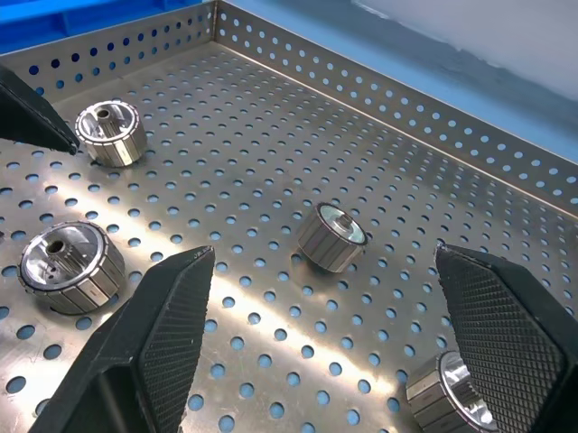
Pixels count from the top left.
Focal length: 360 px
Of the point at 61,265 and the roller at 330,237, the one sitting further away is the roller at 330,237.
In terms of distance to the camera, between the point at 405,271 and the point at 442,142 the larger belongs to the point at 442,142.
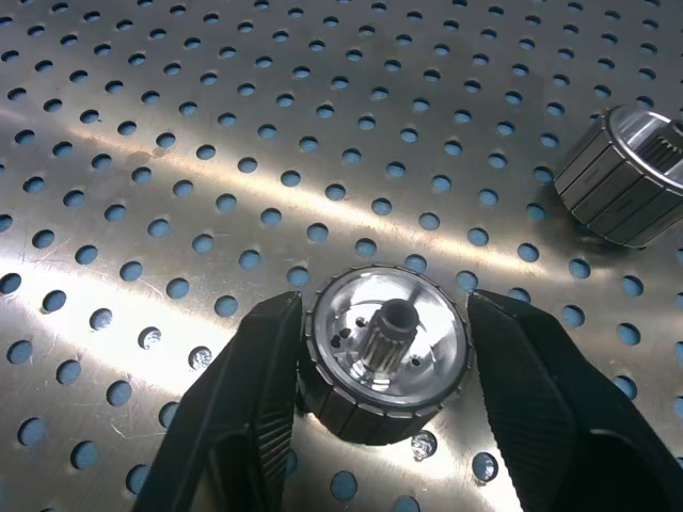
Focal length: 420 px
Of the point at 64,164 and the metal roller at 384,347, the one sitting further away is the point at 64,164.
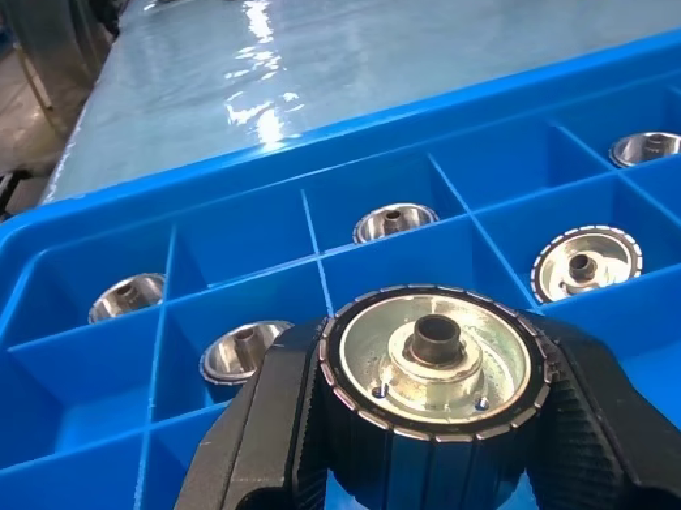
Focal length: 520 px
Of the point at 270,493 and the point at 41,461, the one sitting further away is the point at 41,461.
